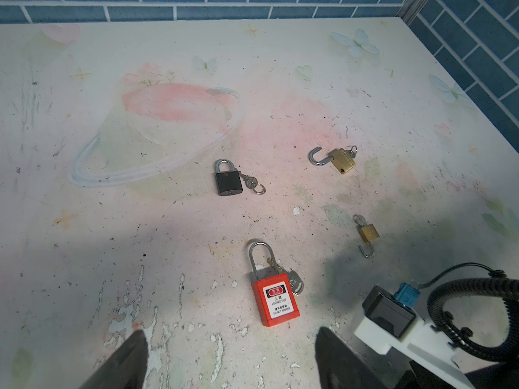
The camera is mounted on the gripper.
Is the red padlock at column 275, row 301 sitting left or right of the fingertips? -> right
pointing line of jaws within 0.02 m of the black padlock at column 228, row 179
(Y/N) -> Y
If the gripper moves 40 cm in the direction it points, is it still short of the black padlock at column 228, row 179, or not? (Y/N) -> N
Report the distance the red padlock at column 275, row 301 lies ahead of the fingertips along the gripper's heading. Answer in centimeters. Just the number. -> 11
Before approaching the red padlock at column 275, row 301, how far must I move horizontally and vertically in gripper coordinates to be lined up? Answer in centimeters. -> 5 right, then 10 down
